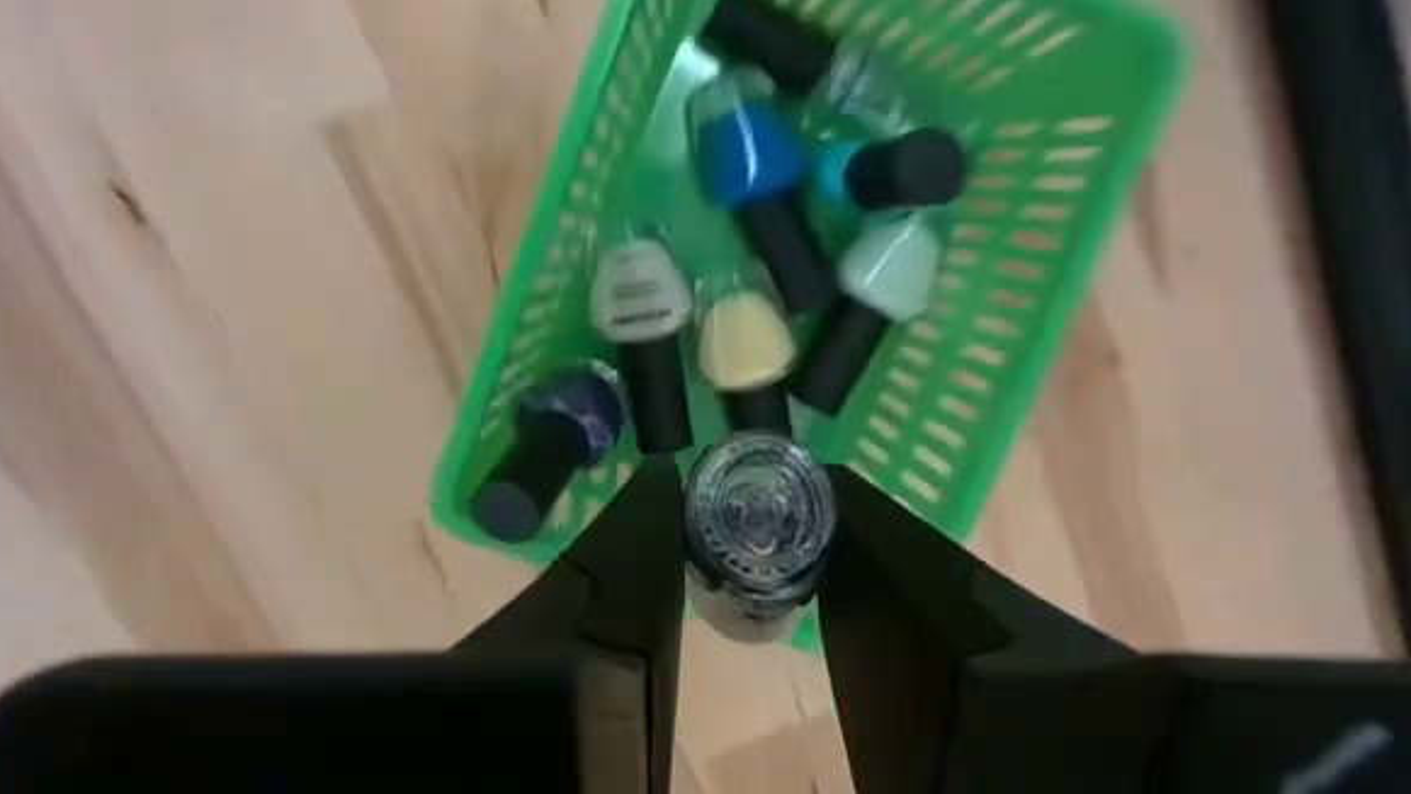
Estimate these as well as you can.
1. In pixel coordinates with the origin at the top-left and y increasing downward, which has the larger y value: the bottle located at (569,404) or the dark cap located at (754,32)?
the bottle
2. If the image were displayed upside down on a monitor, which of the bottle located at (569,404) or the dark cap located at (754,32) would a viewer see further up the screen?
the bottle
